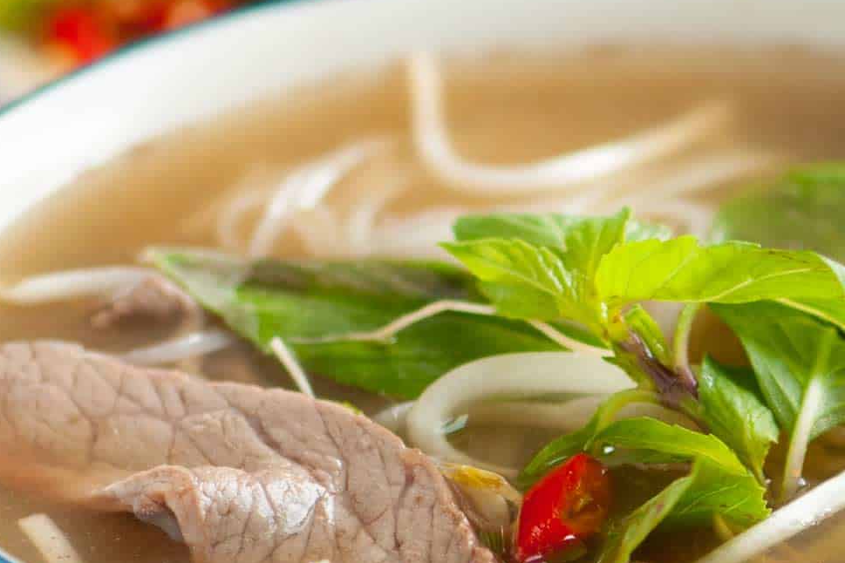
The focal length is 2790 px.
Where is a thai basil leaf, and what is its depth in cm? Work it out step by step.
Location: (348, 316)
Edge pixels: (157, 266), (552, 348)
Apparent size = √((552 - 157)² + (348 - 266)²) = 403 px
Real size ≈ 4.4 cm
Distance = focal length × real size / apparent size = 2790 × 4.4 / 403 = 30.5 cm
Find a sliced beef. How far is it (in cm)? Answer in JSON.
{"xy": [259, 506], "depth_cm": 27.4}
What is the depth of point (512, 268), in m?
0.274
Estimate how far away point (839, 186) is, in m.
0.310
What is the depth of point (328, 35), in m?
0.372
